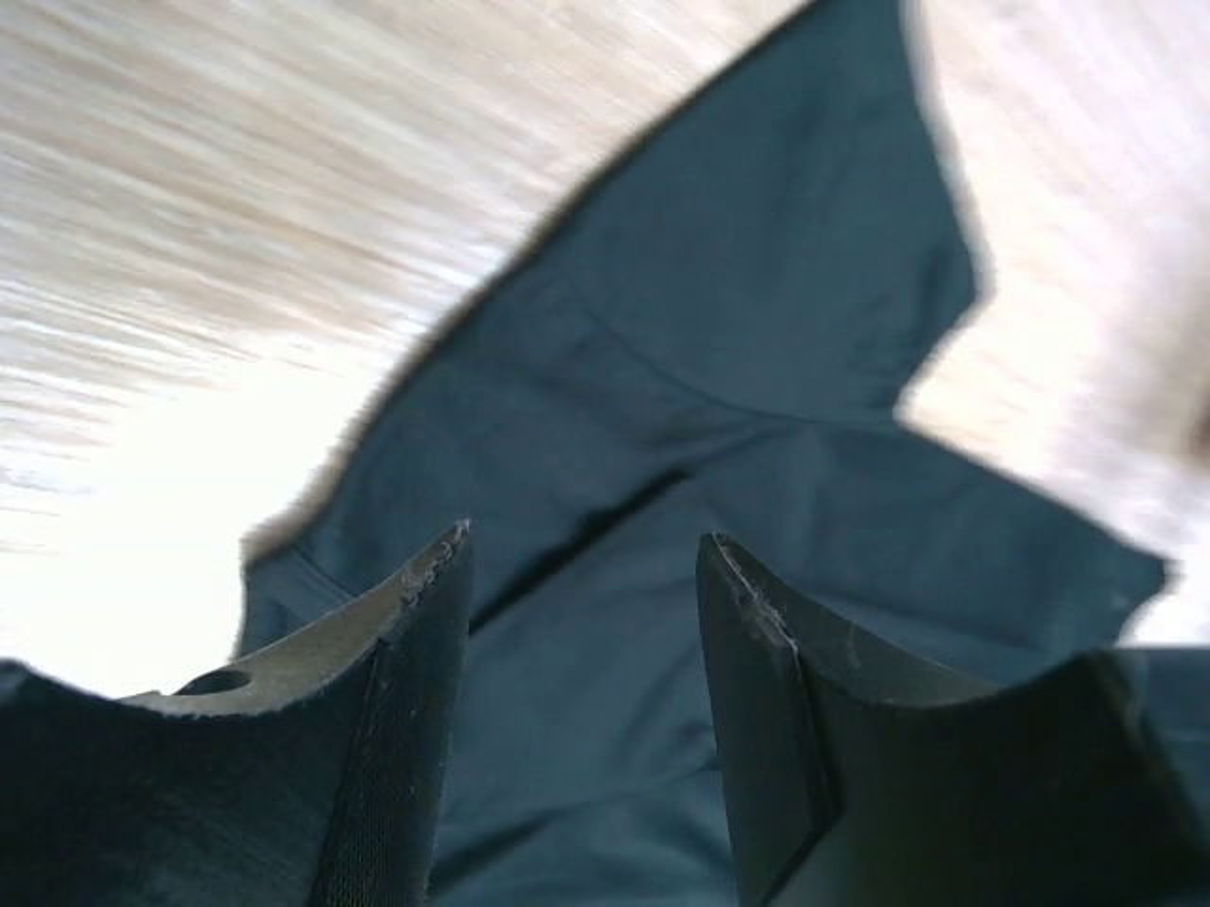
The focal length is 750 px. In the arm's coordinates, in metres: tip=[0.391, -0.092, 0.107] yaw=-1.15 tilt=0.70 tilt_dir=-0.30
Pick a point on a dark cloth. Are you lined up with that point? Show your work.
Dark cloth: pixel (691, 367)
Where the gripper would land if it went straight down: (444, 423)
Error right in the picture ≈ 0.088 m
Error up in the picture ≈ 0.006 m
Picture right, in the arm's axes = (cos(yaw), sin(yaw)) = (cos(-1.15), sin(-1.15)) = (0.408, -0.913)
Picture up, in the arm's axes = (-sin(yaw), cos(yaw)) = (0.913, 0.408)
Move = error right · picture right + error up · picture up = 0.088 · (0.408, -0.913) + 0.006 · (0.913, 0.408) = (0.041, -0.078) m
New position = tip + move = (0.391, -0.092) + (0.041, -0.078) = (0.432, -0.170) m
Distance to move = √(0.041² + (-0.078)²) = 0.088 m
Lined up (within 0.02 m)? 0.088 ≥ 0.02, so no
